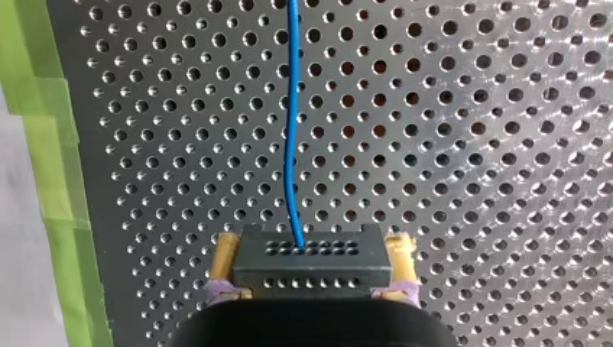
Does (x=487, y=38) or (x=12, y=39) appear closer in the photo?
(x=487, y=38)

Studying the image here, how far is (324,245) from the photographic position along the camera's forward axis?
0.127 m

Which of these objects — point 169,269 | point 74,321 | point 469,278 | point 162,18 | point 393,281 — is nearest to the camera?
point 393,281

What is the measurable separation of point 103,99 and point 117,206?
80mm

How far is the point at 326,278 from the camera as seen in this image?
0.388 ft

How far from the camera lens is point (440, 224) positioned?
0.298m

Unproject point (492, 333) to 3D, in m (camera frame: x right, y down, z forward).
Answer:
(0.135, 0.108, 0.321)

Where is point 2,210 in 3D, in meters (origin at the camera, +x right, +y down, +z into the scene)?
(-0.246, 0.020, 0.351)

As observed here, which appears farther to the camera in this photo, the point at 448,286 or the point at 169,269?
the point at 169,269

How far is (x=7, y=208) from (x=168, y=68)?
0.187 meters

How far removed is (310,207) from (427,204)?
0.264 feet

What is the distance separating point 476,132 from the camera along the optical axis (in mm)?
277

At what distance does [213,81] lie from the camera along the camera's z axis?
0.286 m

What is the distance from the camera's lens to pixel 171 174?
0.316 metres

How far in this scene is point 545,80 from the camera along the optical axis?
0.848 feet

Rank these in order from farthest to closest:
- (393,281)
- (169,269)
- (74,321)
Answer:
(74,321) → (169,269) → (393,281)

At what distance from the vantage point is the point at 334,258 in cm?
12.0

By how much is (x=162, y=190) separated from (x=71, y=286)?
12.6 centimetres

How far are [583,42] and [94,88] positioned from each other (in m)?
0.308

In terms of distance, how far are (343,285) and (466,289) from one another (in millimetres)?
225

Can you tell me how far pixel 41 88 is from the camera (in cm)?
30.5

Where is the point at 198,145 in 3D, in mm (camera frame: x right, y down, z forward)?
(-76, -28, 302)

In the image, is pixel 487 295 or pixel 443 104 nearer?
pixel 443 104
